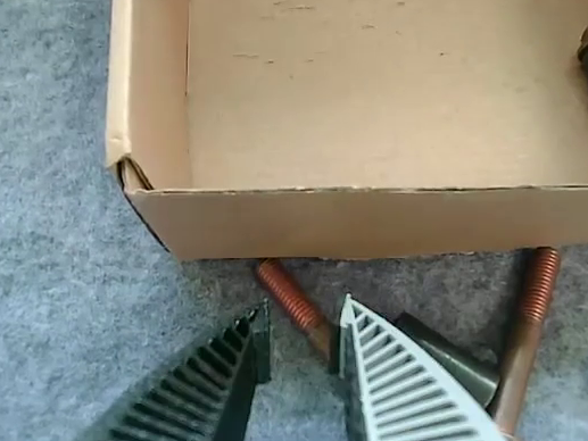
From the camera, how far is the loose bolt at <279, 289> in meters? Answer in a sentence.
From the lens, the loose bolt at <279, 289> is about 0.158 meters away.
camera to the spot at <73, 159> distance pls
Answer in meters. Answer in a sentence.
Along the camera's viewing axis, the spot at <73, 159> is 0.177 meters out.
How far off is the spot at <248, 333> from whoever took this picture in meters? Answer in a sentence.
The z-distance from the camera to the spot at <248, 333> is 0.118 meters.
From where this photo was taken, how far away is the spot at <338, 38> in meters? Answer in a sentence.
The spot at <338, 38> lies at roughly 0.192 meters from the camera.
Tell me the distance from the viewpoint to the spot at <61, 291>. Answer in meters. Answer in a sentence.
Looking through the camera, the spot at <61, 291> is about 0.160 meters away.
